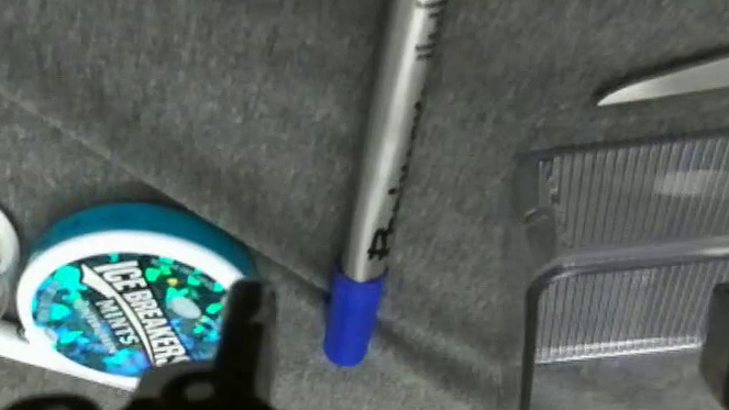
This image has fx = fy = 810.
- How far from the camera would you say the silver marker @ (397, 124) is? Round it. Tell me briefly.
- Looks like 22 centimetres.
- Check if the point at (155, 322) is closer to camera than the point at (319, 375).
- Yes.
- Between the point at (319, 375) and the silver marker @ (397, 124), what's the distance? Round it. Tell me briefly.
- Roughly 14 centimetres.
- depth from camera for the point at (172, 192)
Round it. Tell me briefly.
- 25 centimetres, roughly.
- Relative to the camera, is the point at (294, 251) farther off than the point at (648, 251)?
- Yes.
- Is the point at (170, 194) or the point at (655, 344) the nearer one? Answer in a sentence.
- The point at (170, 194) is closer.
- Please determine how far apart the point at (648, 251) and the point at (170, 194) are. Round it. Answer in a sentence.
- They're about 14 centimetres apart.
